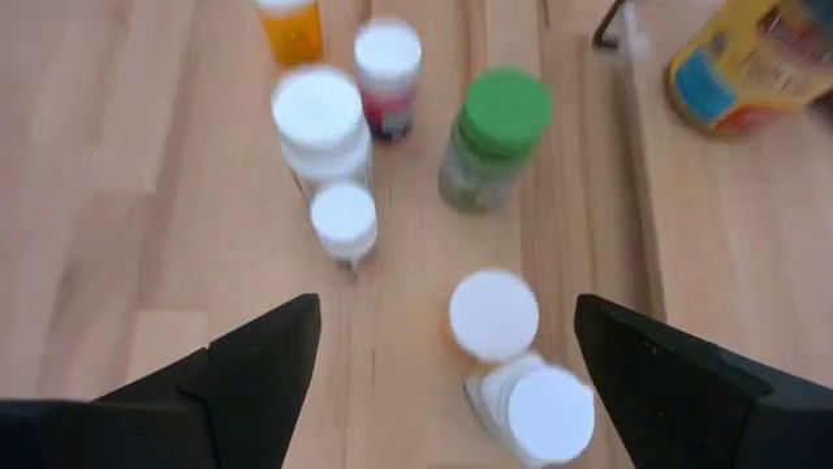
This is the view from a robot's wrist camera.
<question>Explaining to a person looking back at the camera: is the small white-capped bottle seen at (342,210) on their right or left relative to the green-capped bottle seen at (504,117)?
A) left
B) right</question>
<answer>B</answer>
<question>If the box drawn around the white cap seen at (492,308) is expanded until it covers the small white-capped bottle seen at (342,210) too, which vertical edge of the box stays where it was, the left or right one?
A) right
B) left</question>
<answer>A</answer>
